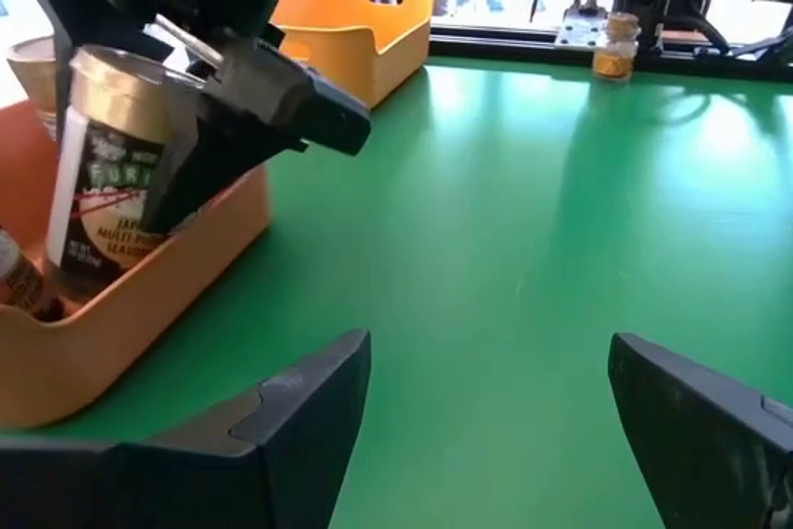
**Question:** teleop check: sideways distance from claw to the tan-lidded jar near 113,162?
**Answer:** Left: 0.149 meters.

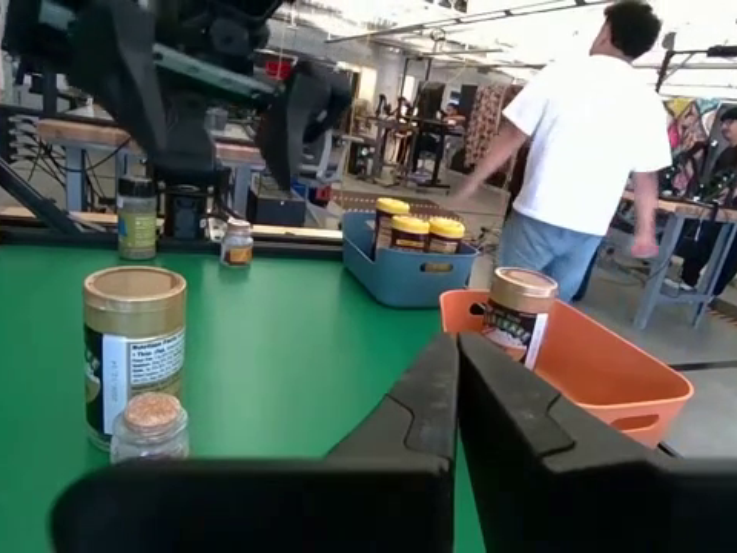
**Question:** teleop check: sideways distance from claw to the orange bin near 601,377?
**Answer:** Right: 0.178 meters.

